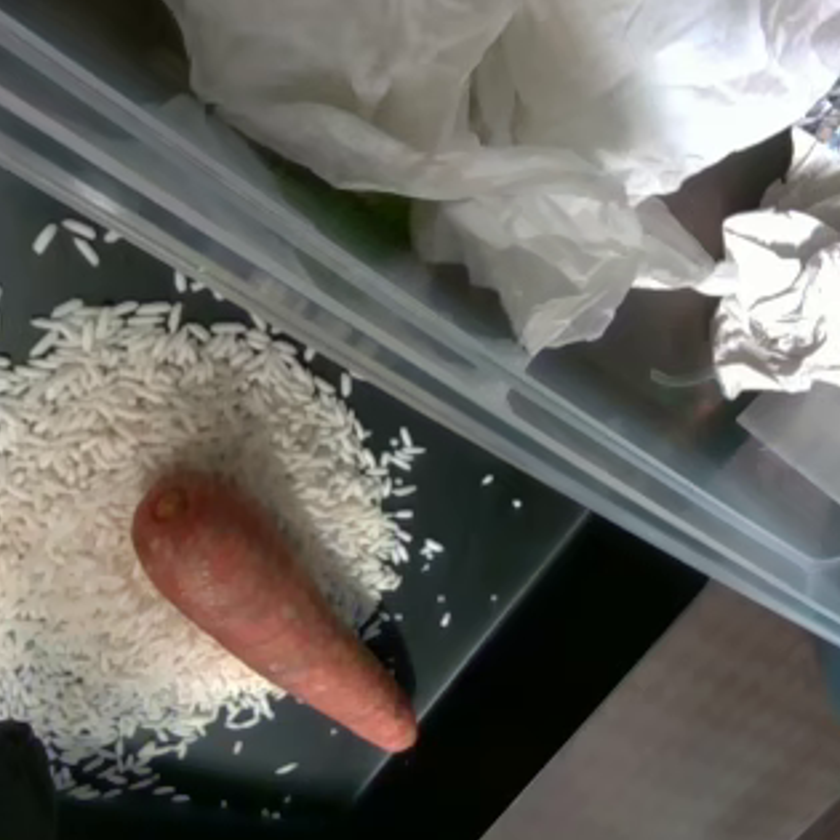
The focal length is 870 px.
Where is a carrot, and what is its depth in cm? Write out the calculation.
Position in the image: (220, 566)
Edge pixels: (240, 657), (313, 583)
Apparent span = sqrt((313 - 240)^2 + (657 - 583)^2) = 104 px
Real span: about 2.3 cm
Distance = focal length * real span / apparent span = 870 * 2.3 / 104 = 19.2 cm
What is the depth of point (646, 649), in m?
0.242
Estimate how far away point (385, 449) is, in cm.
22.0
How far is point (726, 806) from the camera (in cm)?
41.2
